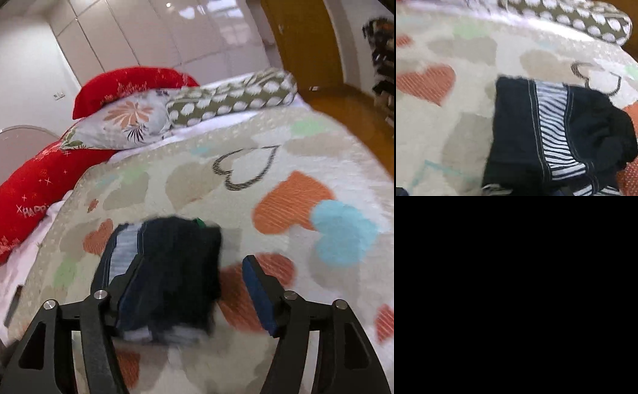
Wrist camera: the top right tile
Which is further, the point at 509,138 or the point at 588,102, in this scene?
the point at 588,102

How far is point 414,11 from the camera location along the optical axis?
49.5 cm

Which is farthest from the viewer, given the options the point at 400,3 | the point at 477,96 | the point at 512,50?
the point at 400,3

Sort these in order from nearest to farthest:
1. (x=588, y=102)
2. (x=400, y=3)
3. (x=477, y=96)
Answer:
(x=588, y=102), (x=477, y=96), (x=400, y=3)

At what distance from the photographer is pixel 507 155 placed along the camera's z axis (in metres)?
0.182

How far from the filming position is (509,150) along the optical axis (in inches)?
7.24

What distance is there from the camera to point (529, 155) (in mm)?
180

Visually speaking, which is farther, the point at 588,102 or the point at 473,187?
the point at 588,102

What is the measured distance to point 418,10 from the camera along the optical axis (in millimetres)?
513

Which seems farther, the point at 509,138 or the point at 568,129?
the point at 568,129

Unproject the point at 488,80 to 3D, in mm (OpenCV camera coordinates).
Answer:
(-41, -25, 331)

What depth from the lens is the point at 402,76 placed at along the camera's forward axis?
29.6 cm

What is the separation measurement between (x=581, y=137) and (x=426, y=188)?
0.500 feet

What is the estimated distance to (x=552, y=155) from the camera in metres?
0.188

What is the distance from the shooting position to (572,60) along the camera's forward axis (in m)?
0.453

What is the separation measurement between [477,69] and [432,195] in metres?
0.213

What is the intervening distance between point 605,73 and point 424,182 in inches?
15.44

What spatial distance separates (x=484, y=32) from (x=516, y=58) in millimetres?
101

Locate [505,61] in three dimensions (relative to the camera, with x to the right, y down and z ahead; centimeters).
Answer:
(-1.8, -6.3, 38.7)

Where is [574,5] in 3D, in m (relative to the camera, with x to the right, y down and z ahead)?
(0.176, -0.273, 0.623)

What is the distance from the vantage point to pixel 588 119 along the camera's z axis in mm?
231

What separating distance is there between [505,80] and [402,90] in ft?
0.447

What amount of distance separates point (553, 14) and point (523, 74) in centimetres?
32.8
